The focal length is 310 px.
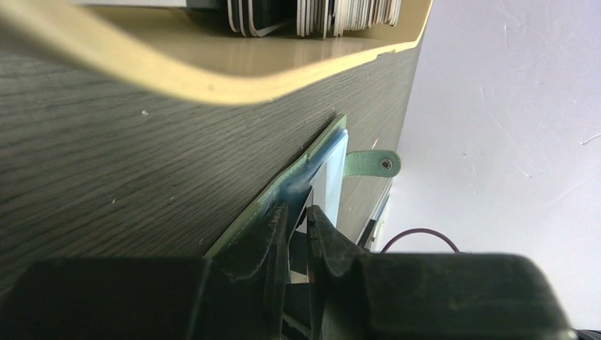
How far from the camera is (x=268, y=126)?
125mm

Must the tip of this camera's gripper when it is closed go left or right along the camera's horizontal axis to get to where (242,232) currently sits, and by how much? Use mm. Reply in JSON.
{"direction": "left", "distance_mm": 21}

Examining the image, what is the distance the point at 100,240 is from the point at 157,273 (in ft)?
0.149

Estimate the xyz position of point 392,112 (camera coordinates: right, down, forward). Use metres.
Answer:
(0.132, -0.086, 0.437)

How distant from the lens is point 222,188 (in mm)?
105

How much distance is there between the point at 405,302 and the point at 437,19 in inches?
25.06

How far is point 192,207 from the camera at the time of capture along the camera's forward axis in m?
0.093

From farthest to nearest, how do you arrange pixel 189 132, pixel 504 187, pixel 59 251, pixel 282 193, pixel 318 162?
1. pixel 504 187
2. pixel 318 162
3. pixel 282 193
4. pixel 189 132
5. pixel 59 251

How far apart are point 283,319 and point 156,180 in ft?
0.321

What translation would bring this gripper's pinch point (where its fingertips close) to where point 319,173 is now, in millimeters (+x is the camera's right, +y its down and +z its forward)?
(14, -17, 31)

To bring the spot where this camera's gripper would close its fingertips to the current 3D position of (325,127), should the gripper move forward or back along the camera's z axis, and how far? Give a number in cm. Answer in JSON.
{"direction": "forward", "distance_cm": 4.4}

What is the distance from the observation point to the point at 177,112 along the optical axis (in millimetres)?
78

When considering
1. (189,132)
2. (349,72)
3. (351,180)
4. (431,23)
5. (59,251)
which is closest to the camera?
(59,251)

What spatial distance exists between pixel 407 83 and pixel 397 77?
0.132 meters

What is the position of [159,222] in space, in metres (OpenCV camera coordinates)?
(-0.038, 0.014, 0.082)

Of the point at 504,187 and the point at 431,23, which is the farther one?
the point at 504,187

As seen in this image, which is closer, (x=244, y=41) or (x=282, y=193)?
(x=244, y=41)

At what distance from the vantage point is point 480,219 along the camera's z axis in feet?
2.163

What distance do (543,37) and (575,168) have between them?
241mm

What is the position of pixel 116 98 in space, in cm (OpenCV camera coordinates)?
(-3.8, -1.5, 6.3)

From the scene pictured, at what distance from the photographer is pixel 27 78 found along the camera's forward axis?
48 millimetres

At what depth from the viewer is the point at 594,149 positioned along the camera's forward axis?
0.526 m

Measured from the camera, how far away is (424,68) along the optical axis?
58.6 cm

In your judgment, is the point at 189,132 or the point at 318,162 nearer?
the point at 189,132

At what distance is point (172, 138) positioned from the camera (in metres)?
0.079

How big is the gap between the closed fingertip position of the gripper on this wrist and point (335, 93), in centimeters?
8.2

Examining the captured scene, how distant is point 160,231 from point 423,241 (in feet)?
2.462
